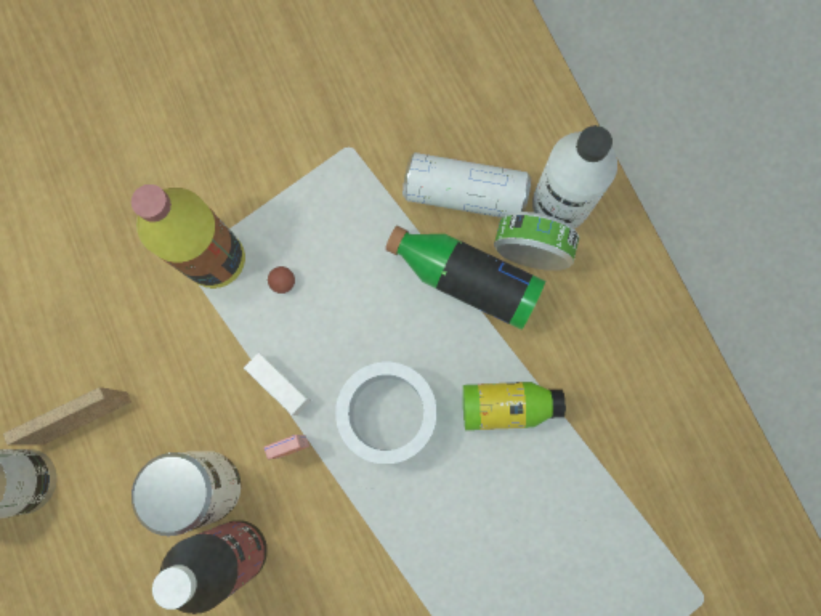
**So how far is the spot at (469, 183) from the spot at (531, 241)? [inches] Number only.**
4

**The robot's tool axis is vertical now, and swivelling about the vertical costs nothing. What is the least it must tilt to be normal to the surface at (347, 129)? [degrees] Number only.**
0

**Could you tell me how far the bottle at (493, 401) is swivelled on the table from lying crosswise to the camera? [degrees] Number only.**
2

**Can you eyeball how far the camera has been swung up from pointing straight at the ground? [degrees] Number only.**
11

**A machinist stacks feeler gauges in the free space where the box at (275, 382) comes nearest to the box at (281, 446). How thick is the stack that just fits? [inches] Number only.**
1

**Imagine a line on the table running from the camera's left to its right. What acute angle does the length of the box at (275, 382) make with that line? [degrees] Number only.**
43

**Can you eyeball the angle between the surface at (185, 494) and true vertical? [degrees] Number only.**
90

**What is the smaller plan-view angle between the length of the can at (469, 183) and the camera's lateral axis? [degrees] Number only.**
11

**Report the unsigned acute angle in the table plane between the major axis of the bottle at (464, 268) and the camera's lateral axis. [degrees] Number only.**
27

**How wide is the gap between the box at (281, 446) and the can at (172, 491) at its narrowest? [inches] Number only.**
2

